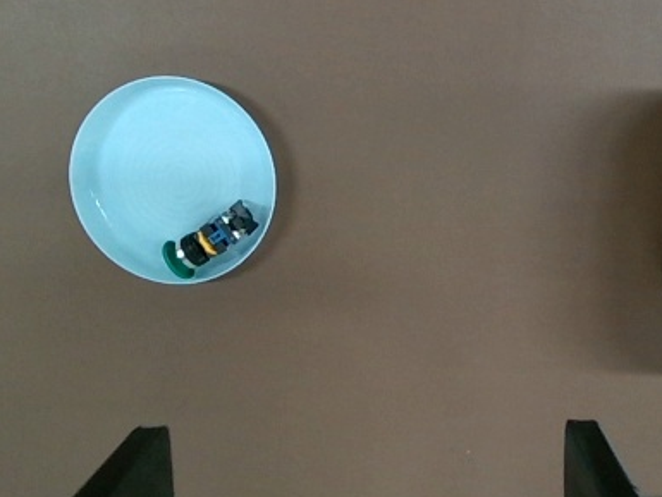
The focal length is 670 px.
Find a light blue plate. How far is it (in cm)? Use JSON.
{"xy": [171, 150], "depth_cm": 59.7}
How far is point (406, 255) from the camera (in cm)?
60.2
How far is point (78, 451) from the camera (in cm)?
65.0
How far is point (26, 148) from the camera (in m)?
0.606
